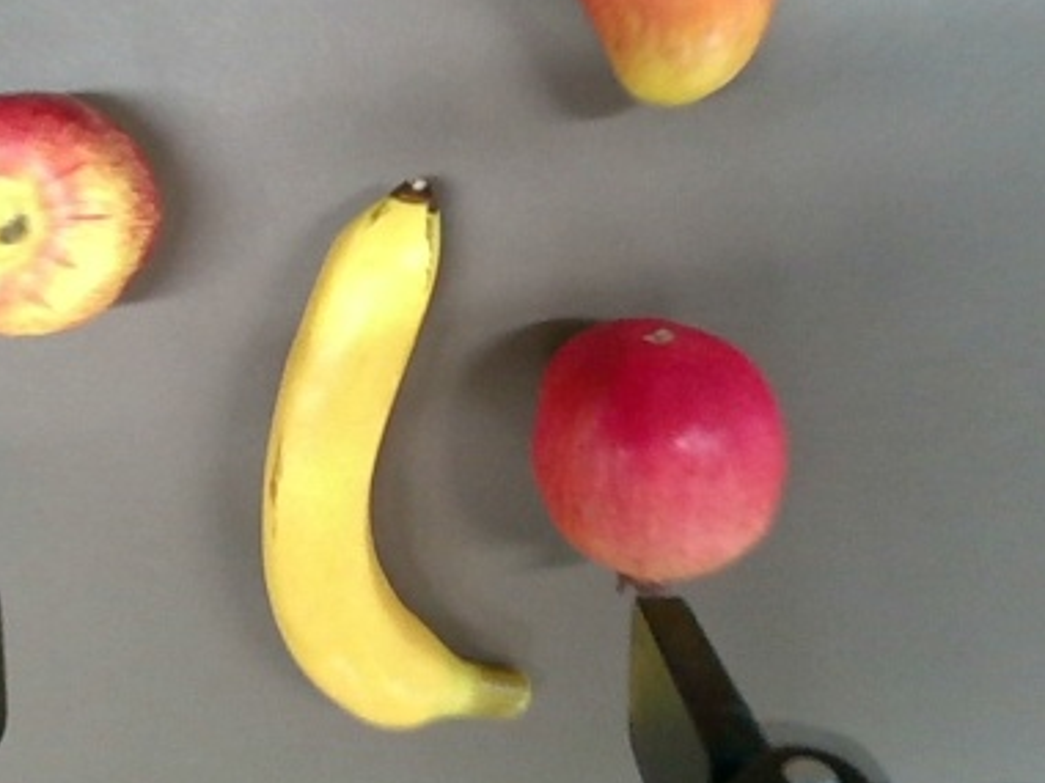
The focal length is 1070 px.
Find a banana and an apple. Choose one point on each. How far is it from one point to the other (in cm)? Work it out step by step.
Banana: pixel (353, 633), depth: about 34.6 cm
Apple: pixel (28, 196), depth: about 29.2 cm
Difference across the image: about 16.5 cm
Depth difference = 34.6 - 29.2 = 5.4 cm
Straight-line distance = sqrt(difference across the image^2 + depth difference^2) = sqrt(16.5^2 + 5.4^2) = 17.4 cm
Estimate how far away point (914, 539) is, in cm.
37.9
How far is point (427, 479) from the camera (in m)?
0.373
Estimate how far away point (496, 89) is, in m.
0.351
